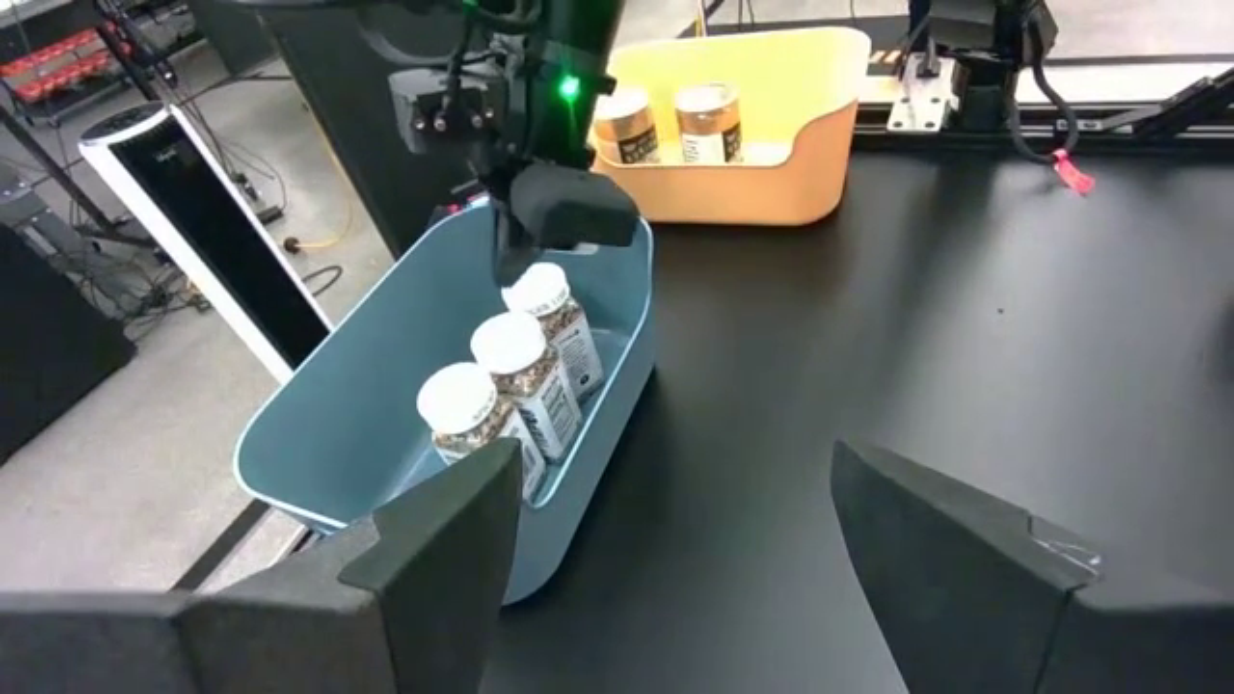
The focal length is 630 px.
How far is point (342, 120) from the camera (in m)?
1.565
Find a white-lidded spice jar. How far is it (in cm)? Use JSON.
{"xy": [511, 349], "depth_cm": 38.7}
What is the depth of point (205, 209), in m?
1.154
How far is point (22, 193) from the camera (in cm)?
221.4
